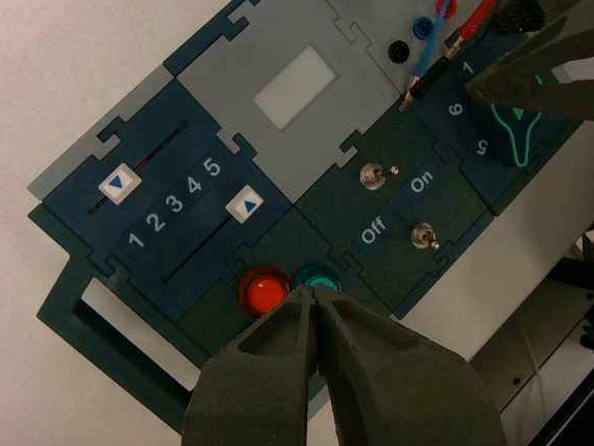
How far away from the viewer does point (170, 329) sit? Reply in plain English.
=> The depth is 26.1 centimetres.
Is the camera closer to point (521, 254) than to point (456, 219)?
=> No
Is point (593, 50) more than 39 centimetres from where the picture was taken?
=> No
